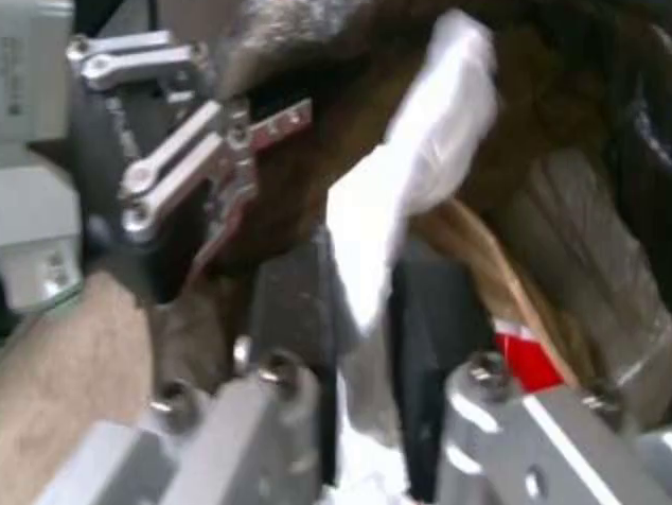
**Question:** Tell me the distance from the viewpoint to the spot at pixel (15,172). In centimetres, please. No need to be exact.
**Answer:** 20 cm

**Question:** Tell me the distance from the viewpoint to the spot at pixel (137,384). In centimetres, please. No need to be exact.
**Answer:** 72 cm

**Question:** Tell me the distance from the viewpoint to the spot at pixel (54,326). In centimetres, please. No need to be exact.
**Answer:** 80 cm

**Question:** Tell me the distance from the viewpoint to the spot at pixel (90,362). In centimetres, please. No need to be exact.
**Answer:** 76 cm

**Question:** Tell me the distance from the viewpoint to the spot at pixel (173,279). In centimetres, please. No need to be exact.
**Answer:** 22 cm

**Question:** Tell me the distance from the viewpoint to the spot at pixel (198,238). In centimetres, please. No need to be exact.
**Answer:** 22 cm

